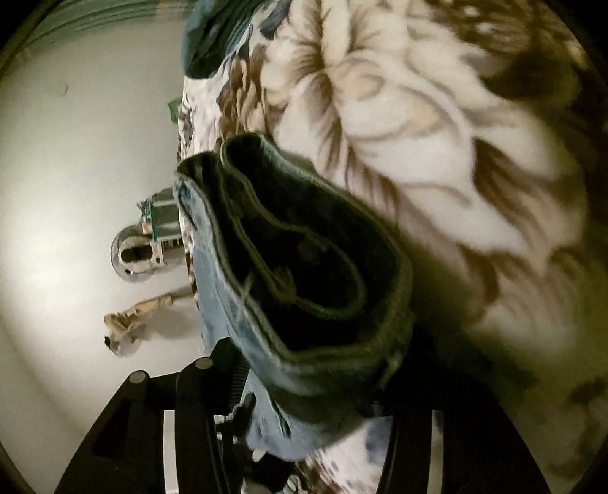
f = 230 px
Q1. How far away does point (112, 192) sit from the point where this was shot? (in centimeters)
A1. roughly 139 centimeters

Q2. What depth does the camera see the floral bedspread at (437, 133) at? (in centimeters)
A2. roughly 6 centimeters

Q3. depth from camera for point (501, 245)
(in centimeters)
A3. roughly 5 centimeters

Q4. Guess how far point (141, 304) is from the lens. (in centimeters)
A4. roughly 159 centimeters

Q5. Point (154, 297): how much farther than point (343, 190)? (in centimeters)
A5. roughly 163 centimeters

